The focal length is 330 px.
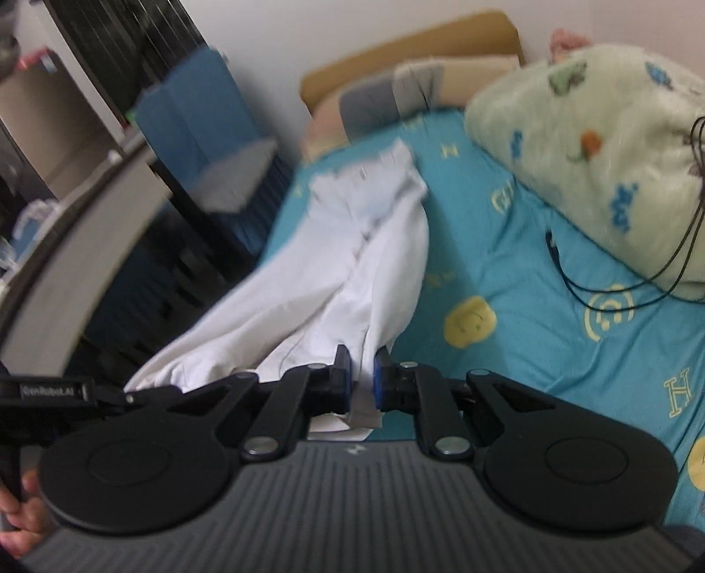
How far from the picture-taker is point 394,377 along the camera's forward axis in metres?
0.099

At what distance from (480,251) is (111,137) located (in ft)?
7.076

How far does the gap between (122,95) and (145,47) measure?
370 millimetres

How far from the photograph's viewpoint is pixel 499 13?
0.818m

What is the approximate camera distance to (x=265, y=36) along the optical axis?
3.424ft

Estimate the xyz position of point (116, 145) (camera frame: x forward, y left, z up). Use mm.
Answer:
(1513, 1508, 803)

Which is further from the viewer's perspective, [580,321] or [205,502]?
[580,321]

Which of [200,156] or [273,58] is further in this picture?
[200,156]

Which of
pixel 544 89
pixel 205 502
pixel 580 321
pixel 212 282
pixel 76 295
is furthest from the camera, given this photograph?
pixel 212 282

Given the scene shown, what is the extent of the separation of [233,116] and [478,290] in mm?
1176

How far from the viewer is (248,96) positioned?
4.176ft

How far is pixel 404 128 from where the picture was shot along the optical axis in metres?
0.816

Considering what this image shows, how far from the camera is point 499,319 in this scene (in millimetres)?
384

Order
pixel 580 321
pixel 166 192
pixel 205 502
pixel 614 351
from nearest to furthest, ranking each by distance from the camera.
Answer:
pixel 205 502 → pixel 614 351 → pixel 580 321 → pixel 166 192

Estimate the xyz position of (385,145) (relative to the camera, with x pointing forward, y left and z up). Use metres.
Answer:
(0.790, -0.068, 0.328)

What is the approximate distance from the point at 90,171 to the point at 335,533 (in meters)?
2.123

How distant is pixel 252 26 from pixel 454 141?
40.29 inches

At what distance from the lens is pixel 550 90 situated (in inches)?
15.53

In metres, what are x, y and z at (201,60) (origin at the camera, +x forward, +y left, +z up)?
(0.975, 0.615, 0.840)

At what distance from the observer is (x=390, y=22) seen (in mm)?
951

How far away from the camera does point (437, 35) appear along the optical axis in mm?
901

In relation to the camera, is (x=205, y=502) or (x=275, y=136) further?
(x=275, y=136)

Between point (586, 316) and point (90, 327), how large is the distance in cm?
135.0
